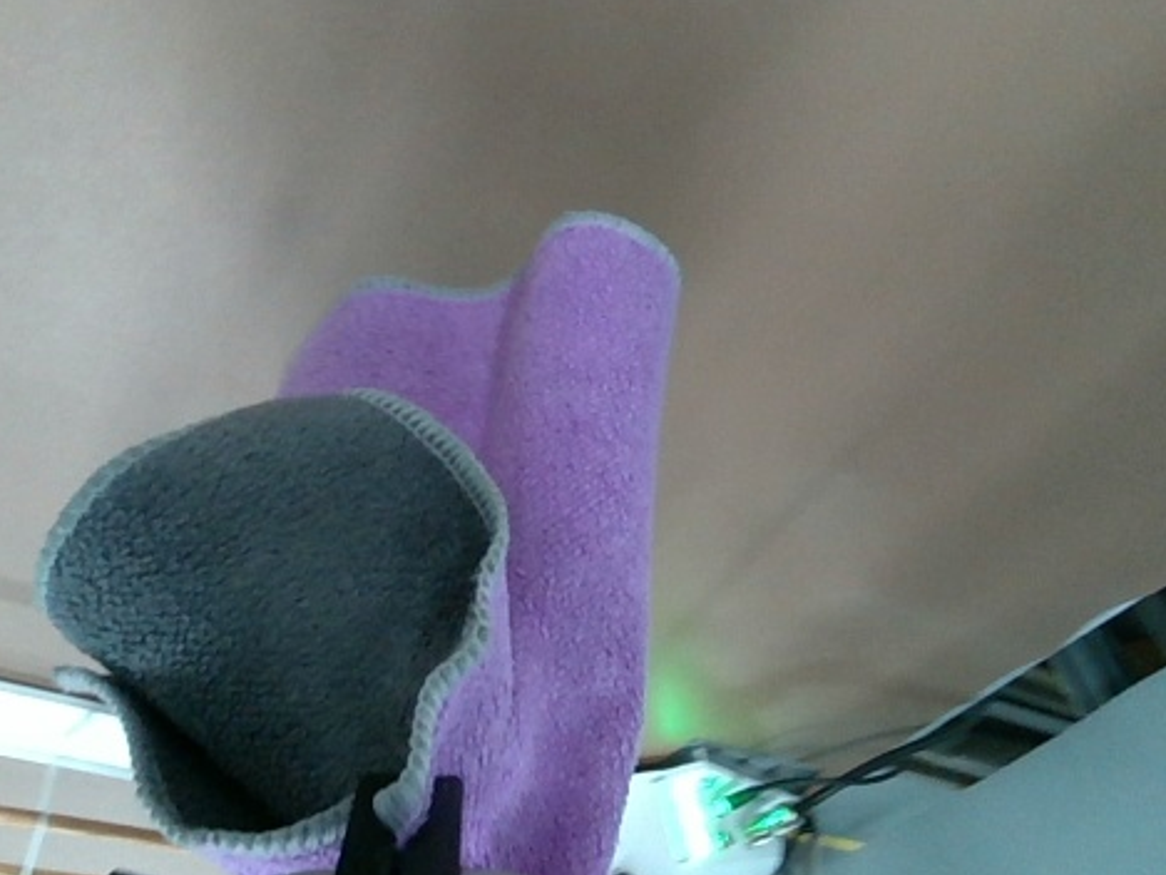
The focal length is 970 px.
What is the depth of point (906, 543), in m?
0.717
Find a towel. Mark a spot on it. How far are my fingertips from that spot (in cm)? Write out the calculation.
Where the fingertips would meet: pixel (412, 821), depth ≈ 16.4 cm
Towel: pixel (379, 568), depth ≈ 20.5 cm
Forward = object depth - fingertip depth = 20.5 - 16.4 = 4.1 cm
Right of the fingertips ≈ -1.0 cm
Down from the fingertips ≈ -3.9 cm
Total distance = sqrt(forward^2 + right^2 + down^2) = sqrt(4.1^2 + (-1.0)^2 + (-3.9)^2) = 5.7 cm
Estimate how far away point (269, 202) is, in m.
0.494
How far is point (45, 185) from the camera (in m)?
0.483
